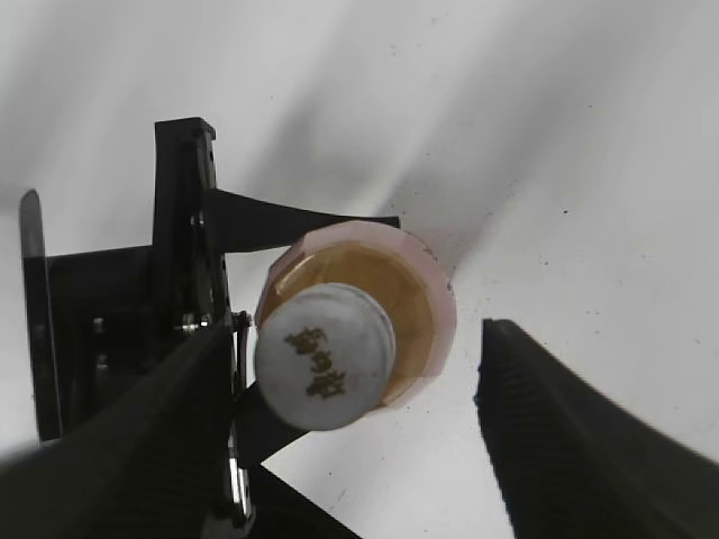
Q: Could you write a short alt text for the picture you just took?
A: A round, white-topped item with brown characters sits beside a black gripper over a pale surface.
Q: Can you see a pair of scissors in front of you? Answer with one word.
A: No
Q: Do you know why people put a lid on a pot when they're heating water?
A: A lid traps heat and steam, so the water boils faster and uses less energy.
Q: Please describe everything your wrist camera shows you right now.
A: I'm looking down at a pale, nearly bare surface with soft shadows across it. Near my black gripper parts is a rounded object with a white circular top carrying brown characters, above a tan and pinkish body. Dark, blurry shapes fill the lower corners of the view.
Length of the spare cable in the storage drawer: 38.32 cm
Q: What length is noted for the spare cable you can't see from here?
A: The spare cable is noted as 38.32 cm long.
